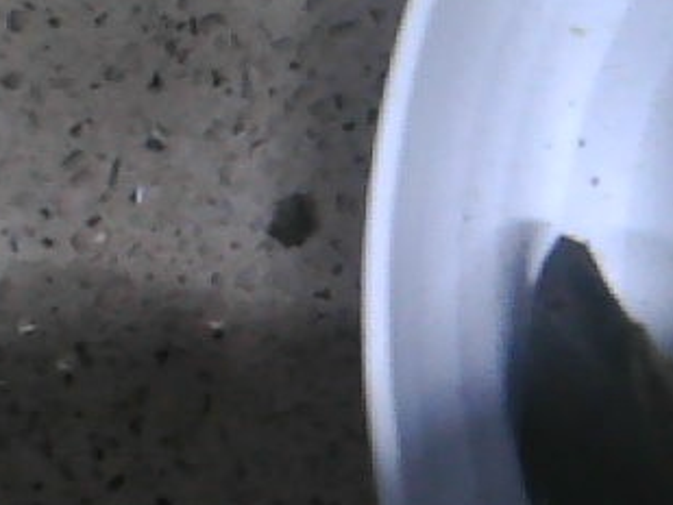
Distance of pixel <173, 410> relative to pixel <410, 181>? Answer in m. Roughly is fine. Approx. 0.04 metres.
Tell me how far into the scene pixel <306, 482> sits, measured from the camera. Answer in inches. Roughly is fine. Approx. 5 inches.
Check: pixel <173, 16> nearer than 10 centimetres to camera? No.
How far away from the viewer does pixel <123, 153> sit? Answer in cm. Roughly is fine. Approx. 13 centimetres.
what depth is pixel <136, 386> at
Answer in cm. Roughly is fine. Approx. 13 centimetres.
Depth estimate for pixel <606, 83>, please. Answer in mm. Approx. 141 millimetres.
